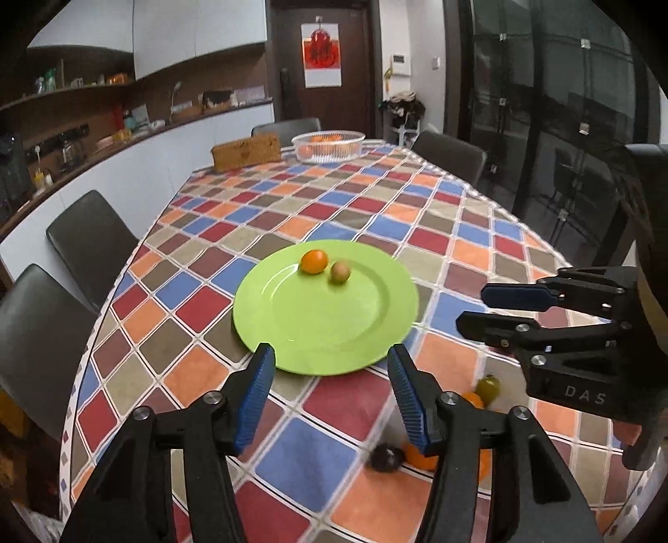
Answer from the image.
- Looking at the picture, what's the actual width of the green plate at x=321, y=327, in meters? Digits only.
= 0.214
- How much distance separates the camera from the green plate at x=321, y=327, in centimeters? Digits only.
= 28.4
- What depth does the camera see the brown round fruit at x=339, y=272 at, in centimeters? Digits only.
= 32.7
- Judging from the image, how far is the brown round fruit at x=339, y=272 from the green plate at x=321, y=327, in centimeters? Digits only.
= 7.9
